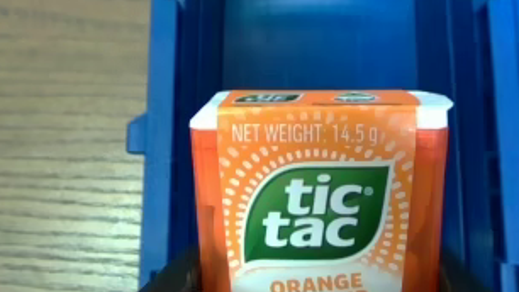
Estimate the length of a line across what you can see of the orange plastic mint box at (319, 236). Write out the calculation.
Physical size ≈ 3.6 cm
Edges: (200, 236), (440, 236)
Size in the image = 440 - 200 = 240 px
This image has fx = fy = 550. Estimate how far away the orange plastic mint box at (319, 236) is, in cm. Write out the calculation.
Distance = focal length · physical size / size in the image = 550 · 3.6 / 240 = 8.2 cm
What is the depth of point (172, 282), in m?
0.082
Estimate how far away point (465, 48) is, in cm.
17.2
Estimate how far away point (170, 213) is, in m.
0.137
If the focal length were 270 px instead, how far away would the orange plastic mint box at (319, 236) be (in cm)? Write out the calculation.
Distance = focal length · physical size / size in the image = 270 · 3.6 / 240 = 4.0 cm
